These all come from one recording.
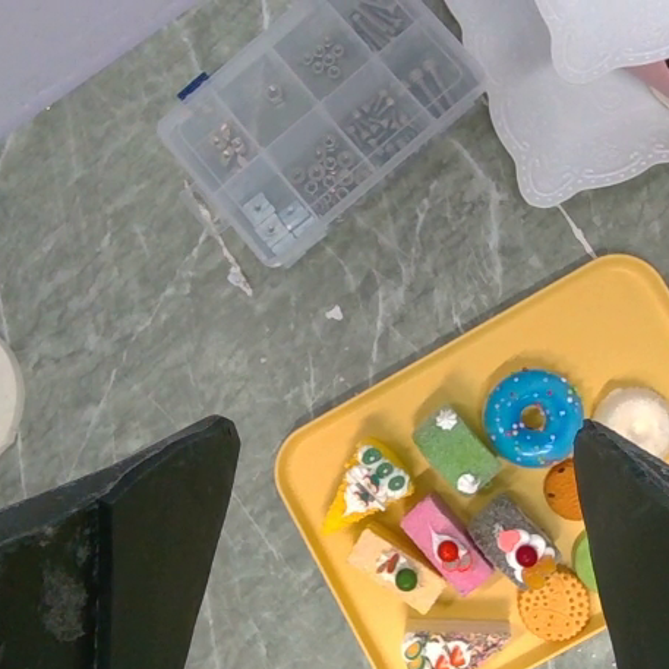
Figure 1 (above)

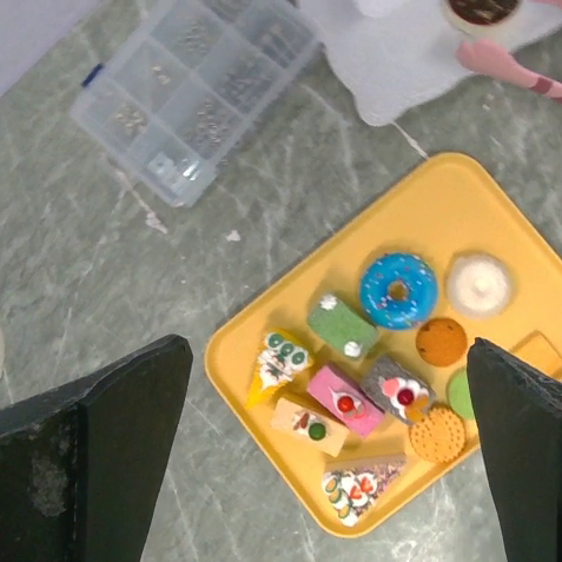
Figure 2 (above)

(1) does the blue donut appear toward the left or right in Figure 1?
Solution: right
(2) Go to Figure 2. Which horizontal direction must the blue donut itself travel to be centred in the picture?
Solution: left
